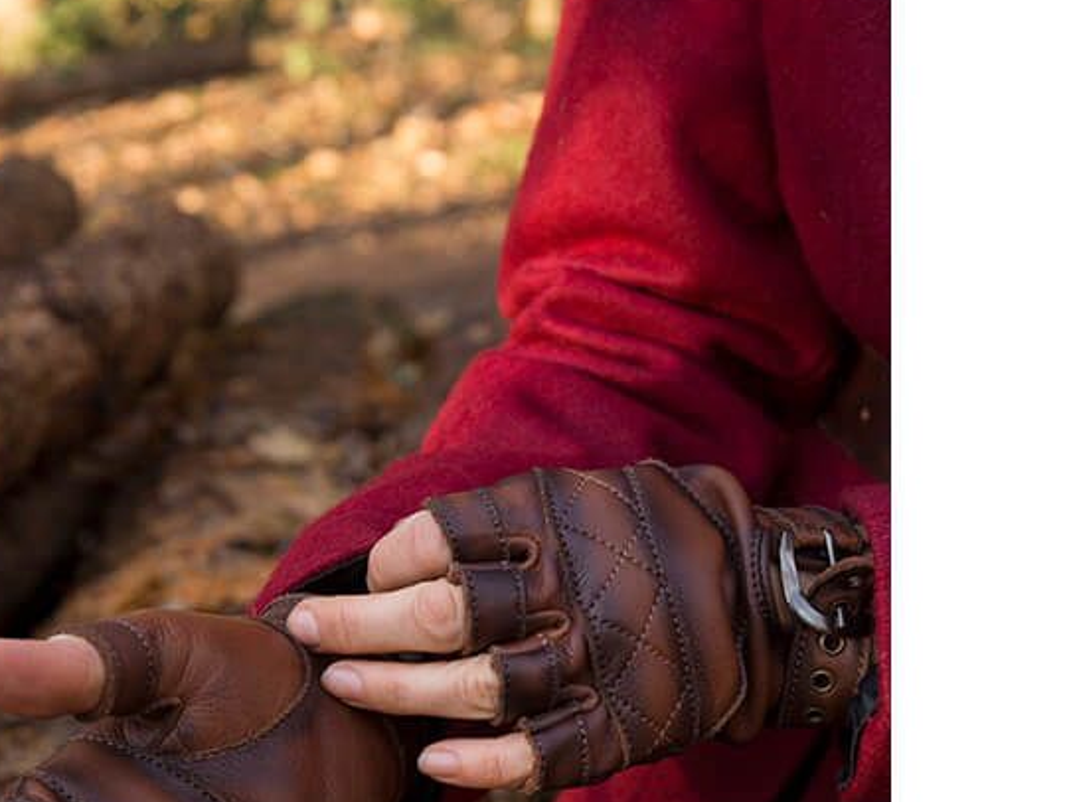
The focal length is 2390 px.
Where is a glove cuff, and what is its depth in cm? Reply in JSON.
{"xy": [815, 609], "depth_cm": 88.6}
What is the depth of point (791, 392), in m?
1.068
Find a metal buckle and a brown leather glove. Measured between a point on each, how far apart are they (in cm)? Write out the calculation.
Metal buckle: pixel (799, 589), depth ~ 88.7 cm
Brown leather glove: pixel (657, 611), depth ~ 86.7 cm
Difference in the image plane ~ 5.6 cm
Depth difference = 88.7 - 86.7 = 2.0 cm
Distance = sqrt(difference in the image plane**2 + depth difference**2) = sqrt(5.6**2 + 2.0**2) = 5.9 cm
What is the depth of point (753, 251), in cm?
101.7
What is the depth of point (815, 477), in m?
1.028
